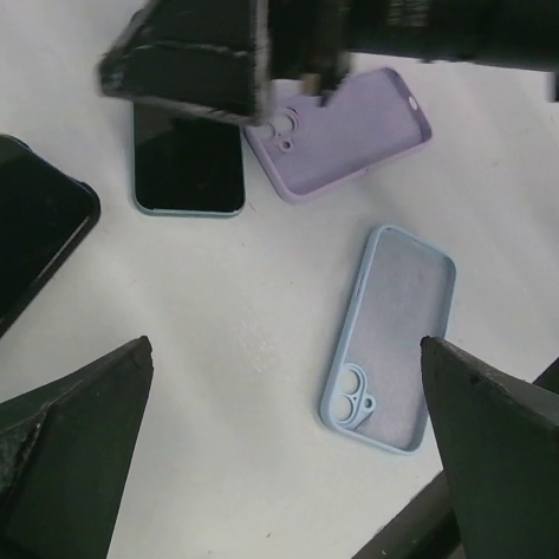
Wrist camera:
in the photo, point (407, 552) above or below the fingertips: below
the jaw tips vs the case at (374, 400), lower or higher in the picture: higher
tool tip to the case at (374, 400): 18.0 cm
